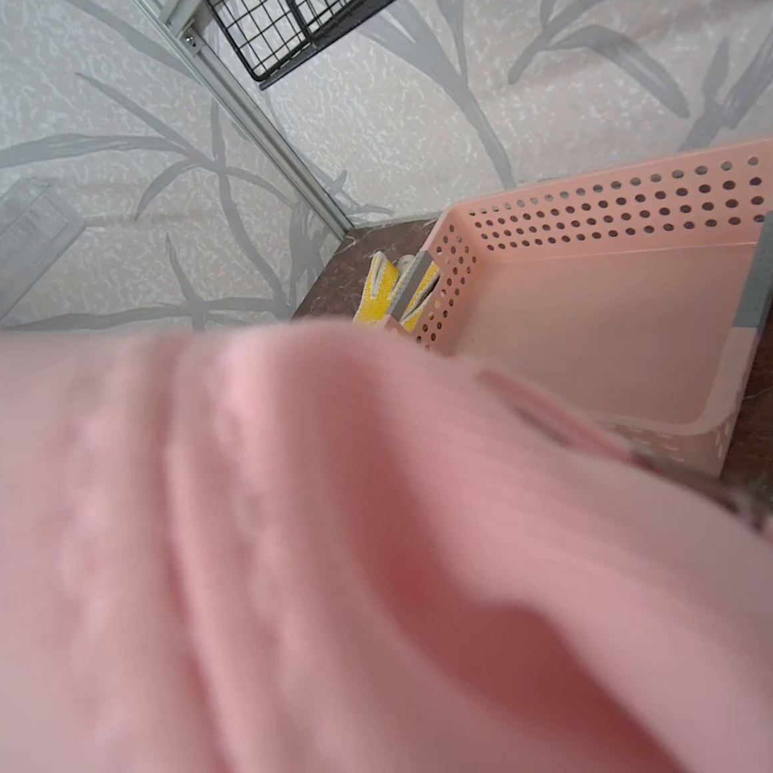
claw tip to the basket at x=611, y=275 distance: 40.1 cm.
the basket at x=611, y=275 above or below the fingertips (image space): Above.
